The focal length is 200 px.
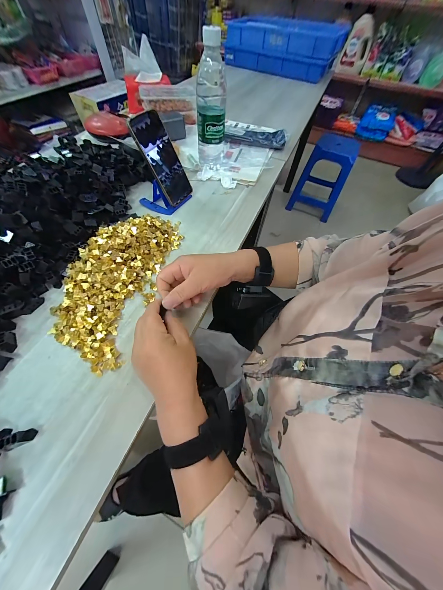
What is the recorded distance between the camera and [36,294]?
0.312 meters

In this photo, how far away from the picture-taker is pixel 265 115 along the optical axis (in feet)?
2.692

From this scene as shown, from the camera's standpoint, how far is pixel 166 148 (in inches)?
15.86

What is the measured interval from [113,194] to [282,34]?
1168mm

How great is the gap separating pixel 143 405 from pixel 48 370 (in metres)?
0.137

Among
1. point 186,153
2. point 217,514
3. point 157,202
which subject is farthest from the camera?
point 186,153

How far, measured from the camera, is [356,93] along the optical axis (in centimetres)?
185.3

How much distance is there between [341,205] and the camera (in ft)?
6.459

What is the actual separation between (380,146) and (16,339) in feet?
8.683

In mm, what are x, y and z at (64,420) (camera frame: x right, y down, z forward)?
(-188, 150, 239)

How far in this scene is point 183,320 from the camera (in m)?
0.313

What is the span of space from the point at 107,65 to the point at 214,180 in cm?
220.1

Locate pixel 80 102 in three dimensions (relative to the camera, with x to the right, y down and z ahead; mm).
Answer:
(-1000, -1367, 1408)

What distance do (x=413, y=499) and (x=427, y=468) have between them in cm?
2.1

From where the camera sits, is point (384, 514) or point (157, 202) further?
point (157, 202)

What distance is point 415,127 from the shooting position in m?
1.705

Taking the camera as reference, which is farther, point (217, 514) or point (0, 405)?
point (0, 405)

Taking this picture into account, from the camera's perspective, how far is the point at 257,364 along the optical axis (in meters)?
0.317

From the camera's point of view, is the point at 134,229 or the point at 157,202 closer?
the point at 134,229

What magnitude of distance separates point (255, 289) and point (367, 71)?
228.9cm

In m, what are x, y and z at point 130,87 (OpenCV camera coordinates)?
(-0.286, -0.655, 0.629)

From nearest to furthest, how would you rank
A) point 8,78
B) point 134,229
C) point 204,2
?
point 134,229
point 8,78
point 204,2

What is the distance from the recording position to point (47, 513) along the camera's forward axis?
198mm
